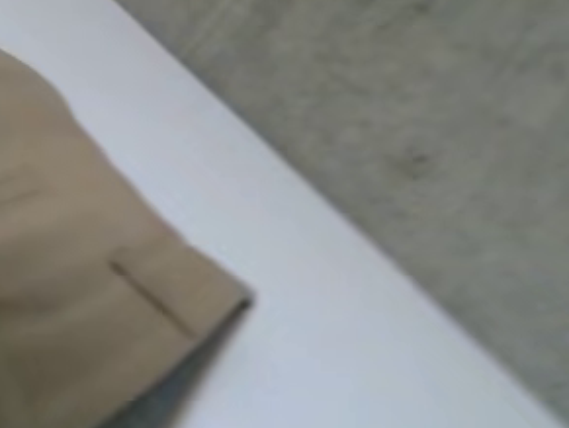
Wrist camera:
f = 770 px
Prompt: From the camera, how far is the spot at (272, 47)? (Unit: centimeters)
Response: About 65.4 centimeters.

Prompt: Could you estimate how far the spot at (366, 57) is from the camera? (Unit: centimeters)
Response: 63.1 centimeters, roughly.

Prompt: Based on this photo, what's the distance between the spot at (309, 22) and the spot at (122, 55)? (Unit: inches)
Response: It's about 6.2 inches.

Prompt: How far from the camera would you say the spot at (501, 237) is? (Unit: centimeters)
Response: Depth: 63.0 centimeters.

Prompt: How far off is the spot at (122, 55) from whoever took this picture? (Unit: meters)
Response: 0.616 meters, roughly.

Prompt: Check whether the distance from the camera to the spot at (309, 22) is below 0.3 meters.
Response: no

